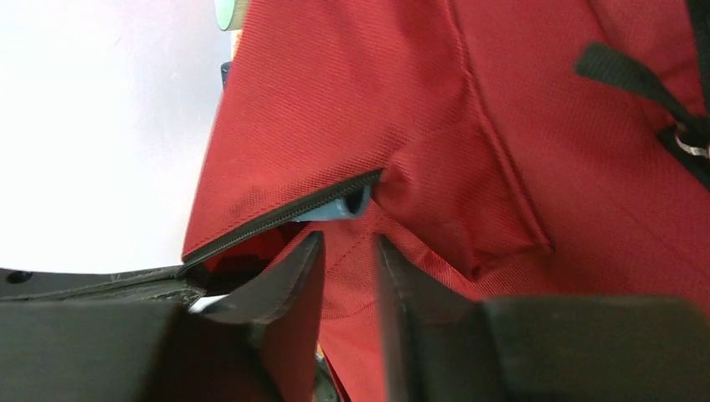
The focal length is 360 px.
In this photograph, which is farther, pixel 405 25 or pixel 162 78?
pixel 162 78

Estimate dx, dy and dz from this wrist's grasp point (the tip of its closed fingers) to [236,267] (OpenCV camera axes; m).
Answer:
(-0.055, 0.019, 0.042)

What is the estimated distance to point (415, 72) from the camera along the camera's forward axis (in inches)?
4.88

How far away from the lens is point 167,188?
0.660 m

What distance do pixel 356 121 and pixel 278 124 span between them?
3.2 centimetres

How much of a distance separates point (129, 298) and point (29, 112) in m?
0.575

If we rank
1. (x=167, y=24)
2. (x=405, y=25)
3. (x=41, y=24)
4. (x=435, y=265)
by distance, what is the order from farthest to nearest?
(x=167, y=24) → (x=41, y=24) → (x=435, y=265) → (x=405, y=25)

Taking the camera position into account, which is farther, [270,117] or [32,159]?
[32,159]

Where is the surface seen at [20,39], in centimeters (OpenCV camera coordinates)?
(-49.2, -23.7, 53.0)

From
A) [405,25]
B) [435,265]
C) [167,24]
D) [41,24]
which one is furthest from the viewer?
[167,24]

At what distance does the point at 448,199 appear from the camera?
0.138 meters

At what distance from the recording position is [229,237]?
0.151m

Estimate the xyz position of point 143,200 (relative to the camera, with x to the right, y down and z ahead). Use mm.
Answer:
(-375, 3, 644)

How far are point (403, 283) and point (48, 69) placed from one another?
0.703 meters

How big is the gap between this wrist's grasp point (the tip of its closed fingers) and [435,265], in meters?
0.051

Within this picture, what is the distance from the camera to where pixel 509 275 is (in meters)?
0.149

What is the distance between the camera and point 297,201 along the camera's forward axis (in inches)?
5.42

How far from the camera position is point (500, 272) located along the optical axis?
5.91 inches

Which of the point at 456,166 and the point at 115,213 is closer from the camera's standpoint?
the point at 456,166

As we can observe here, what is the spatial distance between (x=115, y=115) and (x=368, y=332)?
0.608 metres

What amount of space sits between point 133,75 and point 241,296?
672mm

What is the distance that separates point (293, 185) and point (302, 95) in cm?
3.4

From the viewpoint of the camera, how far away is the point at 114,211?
0.622m

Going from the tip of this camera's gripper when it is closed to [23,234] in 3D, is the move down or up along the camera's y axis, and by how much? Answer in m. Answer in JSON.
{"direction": "down", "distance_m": 0.039}

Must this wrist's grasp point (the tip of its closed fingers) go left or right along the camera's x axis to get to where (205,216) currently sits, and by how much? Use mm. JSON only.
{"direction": "left", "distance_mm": 59}

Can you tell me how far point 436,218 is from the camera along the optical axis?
141 millimetres

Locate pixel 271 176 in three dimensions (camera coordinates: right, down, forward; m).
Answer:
(-0.032, -0.009, 0.143)
